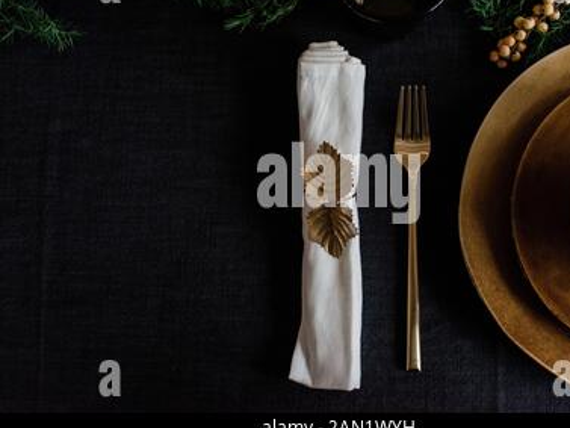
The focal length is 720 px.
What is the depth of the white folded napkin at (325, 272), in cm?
60.5
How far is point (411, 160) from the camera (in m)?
0.62
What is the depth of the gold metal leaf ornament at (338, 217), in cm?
60.9
